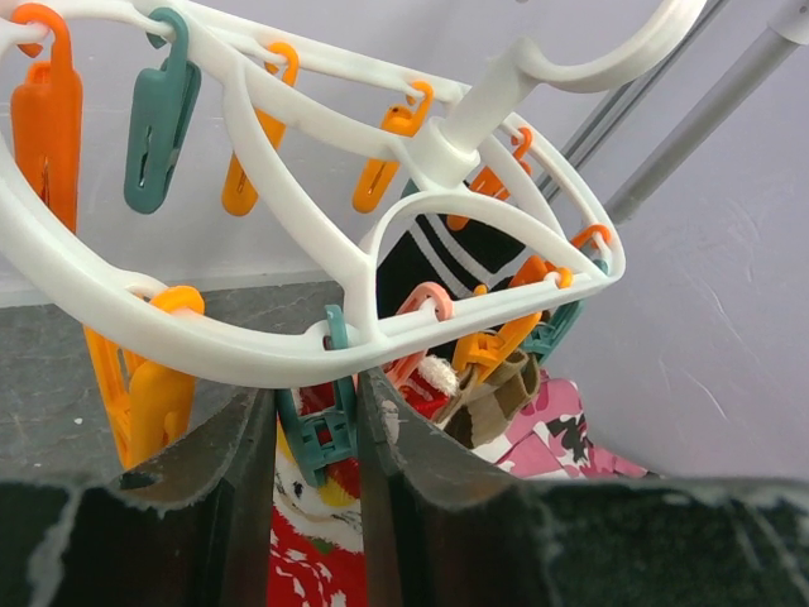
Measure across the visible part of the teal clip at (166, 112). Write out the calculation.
Real span ≈ 1.9 cm
Edge pixels: (131, 105), (189, 118)
Span in pixels = √((189 − 131)² + (118 − 105)²) = 59 px
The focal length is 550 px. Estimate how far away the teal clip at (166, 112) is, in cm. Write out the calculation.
Distance from the camera = focal length × real span / span in pixels = 550 × 1.9 / 59 = 17.7 cm
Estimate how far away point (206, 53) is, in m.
0.165
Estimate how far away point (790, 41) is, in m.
0.301
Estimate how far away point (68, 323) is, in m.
0.611
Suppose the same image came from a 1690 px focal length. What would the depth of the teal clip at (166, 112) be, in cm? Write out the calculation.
Distance from the camera = focal length × real span / span in pixels = 1690 × 1.9 / 59 = 54.4 cm
